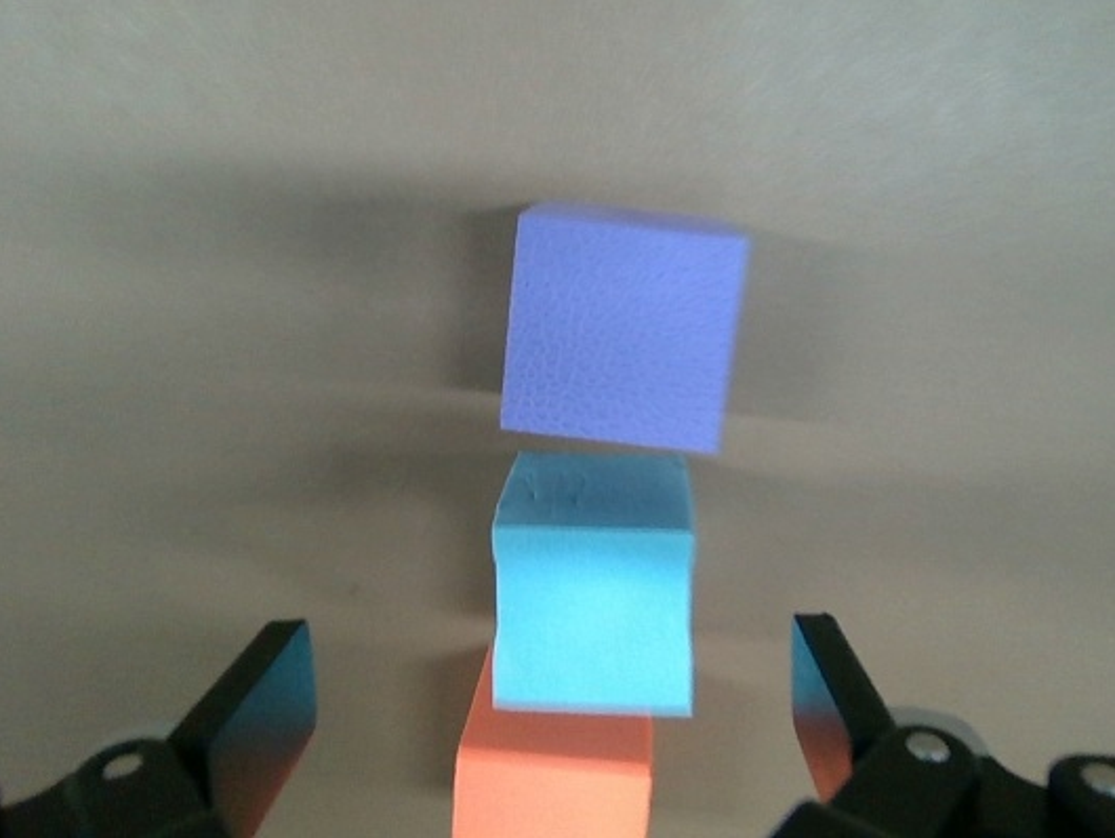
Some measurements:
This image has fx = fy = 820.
### which way does the blue block seen at <592, 607> move in the image to get to the purple block seen at <623, 329>, up or down?
up

### In terms of width, is the blue block seen at <592, 607> larger than 8.5 cm?
no

### Does the purple block seen at <623, 329> measure less than 14 cm in width?
yes

